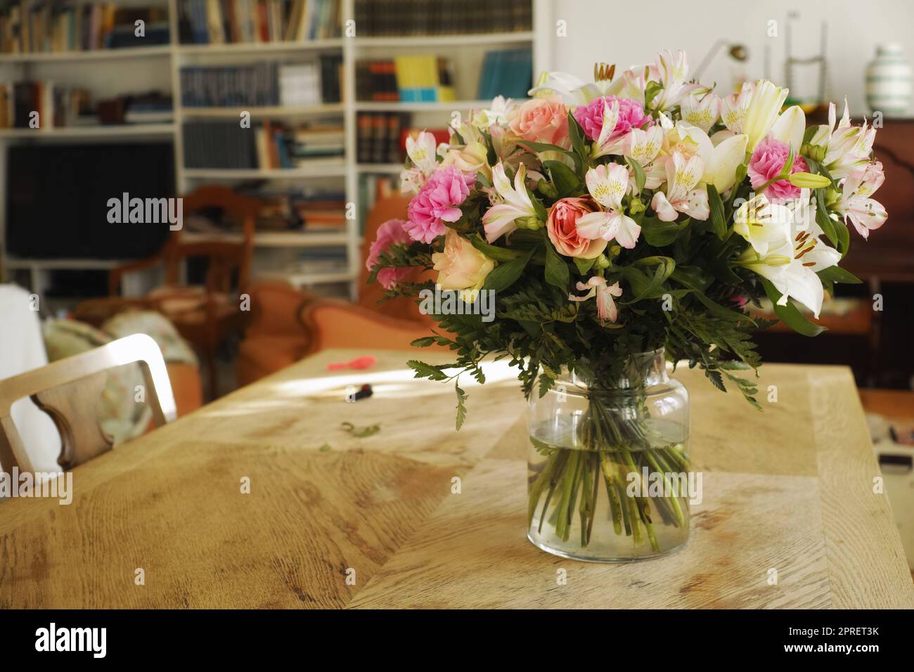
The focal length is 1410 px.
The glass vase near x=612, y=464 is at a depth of one hundred forty-five centimetres.
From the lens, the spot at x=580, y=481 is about one hundred forty-six centimetres away.
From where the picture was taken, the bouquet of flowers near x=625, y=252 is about one hundred forty-one centimetres away.
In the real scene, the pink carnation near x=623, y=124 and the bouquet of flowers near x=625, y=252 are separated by thirteen centimetres, point to point.
